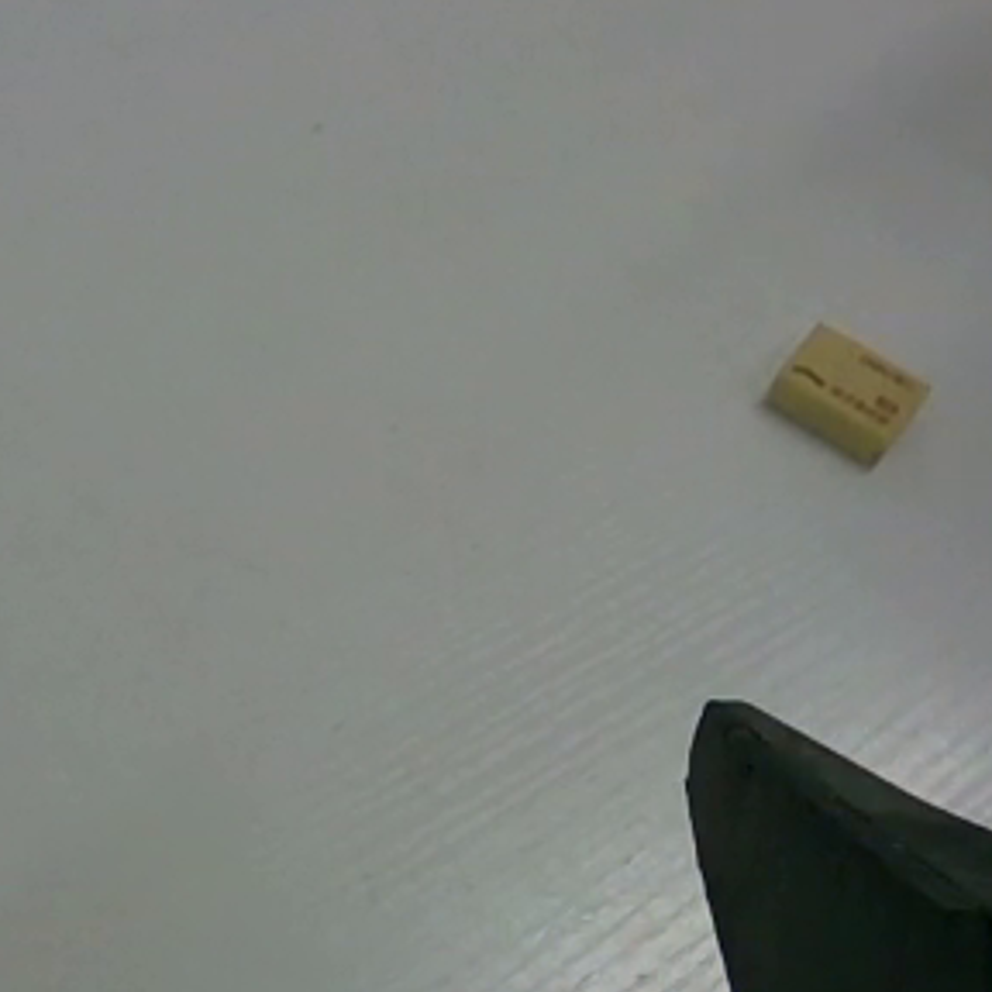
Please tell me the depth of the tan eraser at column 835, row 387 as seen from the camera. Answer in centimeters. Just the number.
32.7
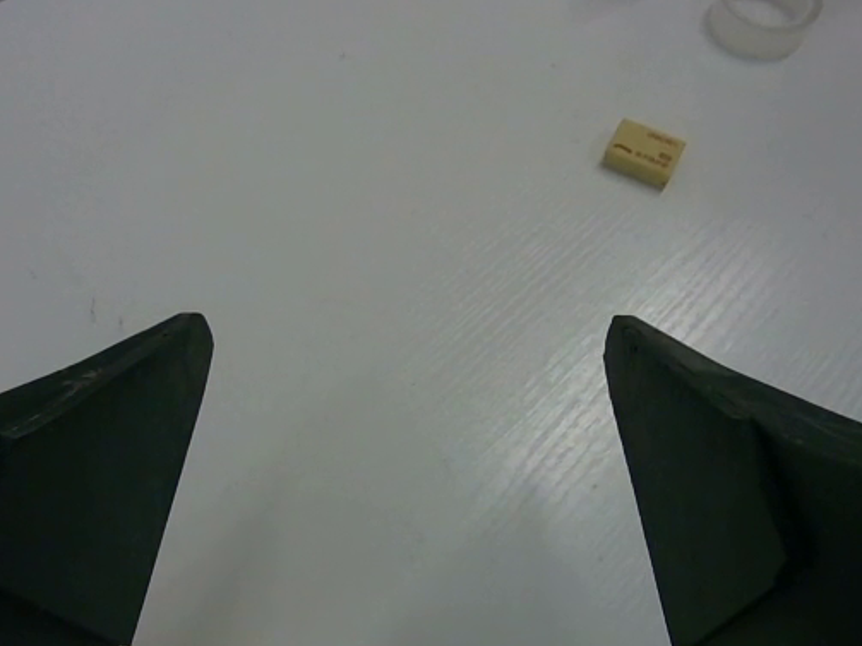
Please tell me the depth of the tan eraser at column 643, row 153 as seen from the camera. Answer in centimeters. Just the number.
31.0
